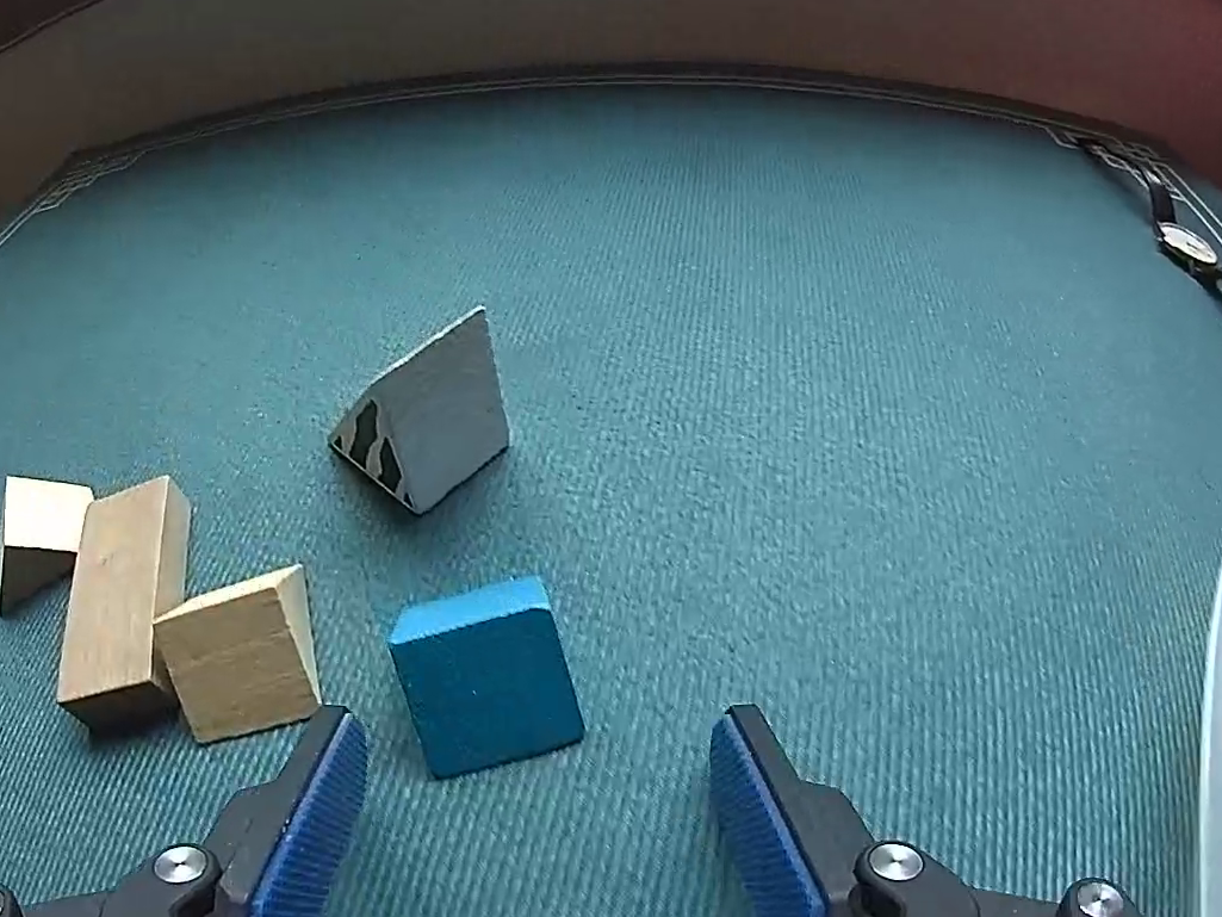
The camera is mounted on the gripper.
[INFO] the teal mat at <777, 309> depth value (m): 0.202
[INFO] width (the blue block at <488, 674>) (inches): 1.2
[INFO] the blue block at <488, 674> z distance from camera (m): 0.127
